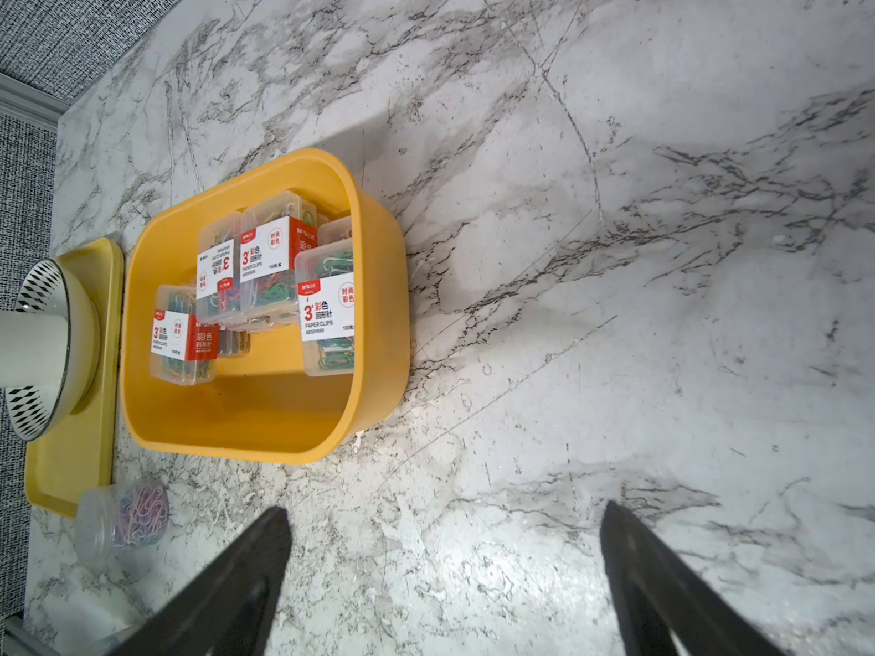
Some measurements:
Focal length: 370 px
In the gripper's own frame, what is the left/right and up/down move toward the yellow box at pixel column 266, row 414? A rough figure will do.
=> left by 15 centimeters, then down by 11 centimeters
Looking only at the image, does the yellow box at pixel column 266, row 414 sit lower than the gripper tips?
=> no
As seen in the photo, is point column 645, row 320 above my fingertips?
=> yes
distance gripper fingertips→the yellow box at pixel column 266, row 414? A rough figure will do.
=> 25 centimeters
